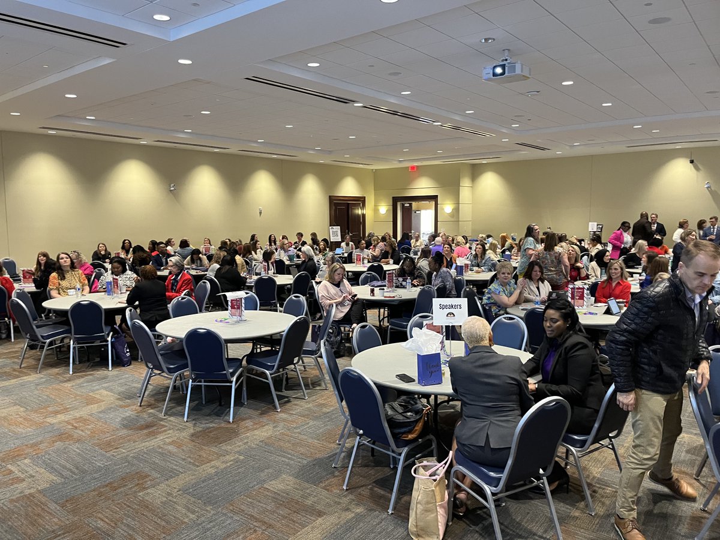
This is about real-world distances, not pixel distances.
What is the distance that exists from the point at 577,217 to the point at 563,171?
169cm

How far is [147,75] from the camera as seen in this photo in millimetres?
7285

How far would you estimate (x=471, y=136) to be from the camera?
44.9 feet

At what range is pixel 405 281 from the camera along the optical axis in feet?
27.1

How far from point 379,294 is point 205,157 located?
1081 cm

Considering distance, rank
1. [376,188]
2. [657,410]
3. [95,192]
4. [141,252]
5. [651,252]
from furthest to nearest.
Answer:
[376,188] > [95,192] > [141,252] > [651,252] > [657,410]

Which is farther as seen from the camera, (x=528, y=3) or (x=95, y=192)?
(x=95, y=192)

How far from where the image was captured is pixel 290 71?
7.29 m

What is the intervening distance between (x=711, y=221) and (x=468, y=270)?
8215mm

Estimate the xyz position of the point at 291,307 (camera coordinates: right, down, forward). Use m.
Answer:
(-0.83, 0.45, 6.56)

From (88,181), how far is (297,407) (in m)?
11.1

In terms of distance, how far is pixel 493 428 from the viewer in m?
3.03

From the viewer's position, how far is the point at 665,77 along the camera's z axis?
775cm

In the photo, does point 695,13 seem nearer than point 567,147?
Yes

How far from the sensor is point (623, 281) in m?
6.58

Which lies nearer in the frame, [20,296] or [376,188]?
[20,296]

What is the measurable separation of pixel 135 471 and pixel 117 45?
456 centimetres

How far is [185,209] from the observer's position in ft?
52.7

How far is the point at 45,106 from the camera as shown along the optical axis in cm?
934

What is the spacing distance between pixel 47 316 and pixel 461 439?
8236mm

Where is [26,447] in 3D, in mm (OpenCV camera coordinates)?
(-2847, 1515, 4625)

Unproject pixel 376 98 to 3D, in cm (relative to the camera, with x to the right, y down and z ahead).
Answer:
(27, -283, 892)

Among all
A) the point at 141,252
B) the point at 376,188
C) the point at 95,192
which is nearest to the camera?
the point at 141,252
